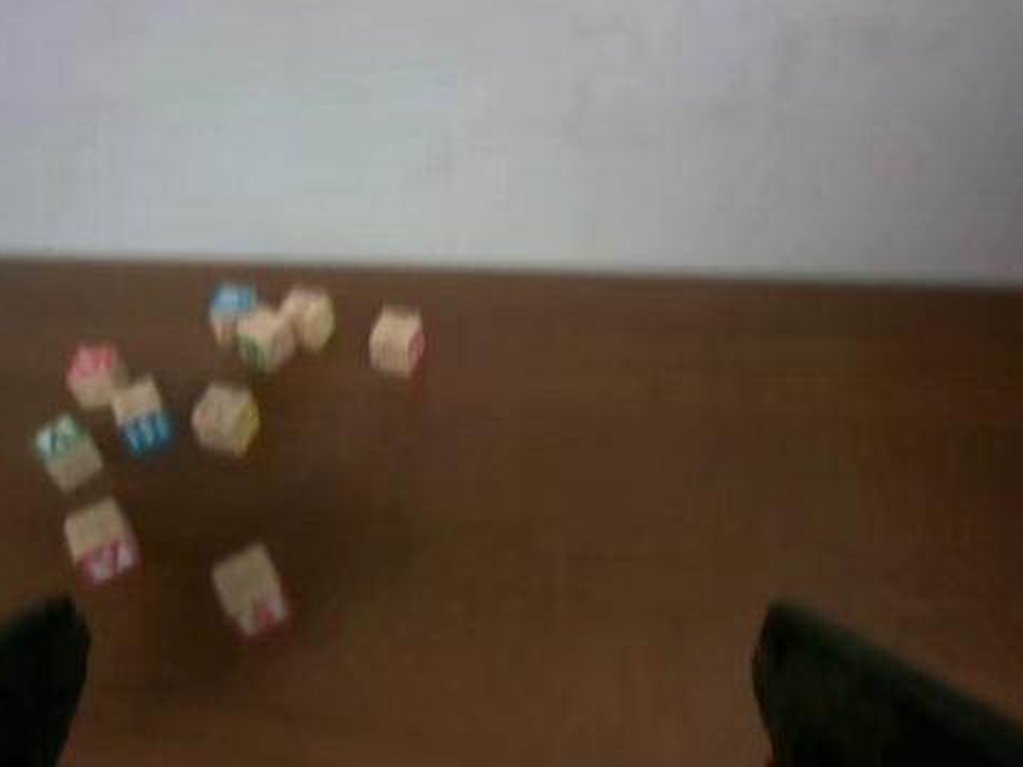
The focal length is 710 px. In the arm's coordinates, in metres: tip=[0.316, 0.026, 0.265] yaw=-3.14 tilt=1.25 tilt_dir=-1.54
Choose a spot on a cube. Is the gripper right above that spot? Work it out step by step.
Cube: pixel (245, 583)
Spot straight below the gripper: below the picture
Offset right in the picture: about -0.110 m
Offset up in the picture: about 0.151 m
Picture right, in the arm's axes = (cos(yaw), sin(yaw)) = (cos(-3.14), sin(-3.14)) = (-1.000, -0.002)
Picture up, in the arm's axes = (-sin(yaw), cos(yaw)) = (0.002, -1.000)
Move = offset right * picture right + offset up * picture up = -0.110 * (-1.000, -0.002) + 0.151 * (0.002, -1.000) = (0.110, -0.151) m
New position = tip + move = (0.316, 0.026) + (0.110, -0.151) = (0.426, -0.125) m
Distance to move = sqrt(0.110^2 + (-0.151)^2) = 0.187 m
Lined up (within 0.02 m)? 0.187 >= 0.02, so no
